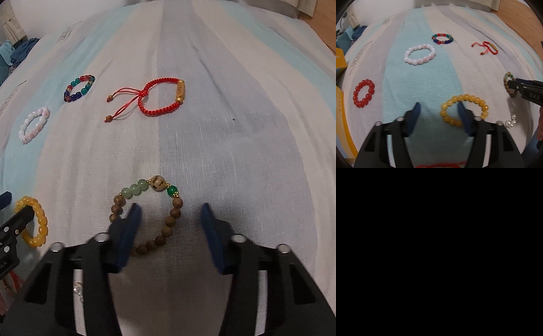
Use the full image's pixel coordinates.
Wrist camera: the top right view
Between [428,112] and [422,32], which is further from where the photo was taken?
[422,32]

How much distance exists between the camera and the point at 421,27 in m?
0.274

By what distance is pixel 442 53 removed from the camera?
0.168m

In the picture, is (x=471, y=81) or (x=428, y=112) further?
(x=471, y=81)

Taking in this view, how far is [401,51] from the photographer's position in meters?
0.179

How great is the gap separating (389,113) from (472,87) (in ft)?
0.477

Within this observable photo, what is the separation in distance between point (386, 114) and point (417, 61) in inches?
4.50

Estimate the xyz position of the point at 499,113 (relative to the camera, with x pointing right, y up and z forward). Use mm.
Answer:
(106, -51, 104)

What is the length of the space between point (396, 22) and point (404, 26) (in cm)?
19.9

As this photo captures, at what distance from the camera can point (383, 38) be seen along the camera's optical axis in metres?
0.258

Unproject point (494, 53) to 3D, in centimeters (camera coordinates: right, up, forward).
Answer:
(15.9, 9.0, 17.3)

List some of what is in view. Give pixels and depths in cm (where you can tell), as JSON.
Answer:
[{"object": "striped bedspread", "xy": [426, 80], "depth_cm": 13.4}, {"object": "white bead bracelet", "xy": [420, 54]}, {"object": "multicoloured bracelet", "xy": [443, 39]}, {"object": "yellow bead bracelet", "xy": [466, 97]}, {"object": "red bead bracelet", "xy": [363, 93]}]

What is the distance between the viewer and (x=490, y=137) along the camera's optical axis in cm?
8.6

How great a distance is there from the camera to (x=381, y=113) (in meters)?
0.104

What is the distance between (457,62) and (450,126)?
0.119m

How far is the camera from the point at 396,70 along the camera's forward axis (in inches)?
5.79

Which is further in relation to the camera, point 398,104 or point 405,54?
point 405,54

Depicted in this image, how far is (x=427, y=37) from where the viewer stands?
0.217 m
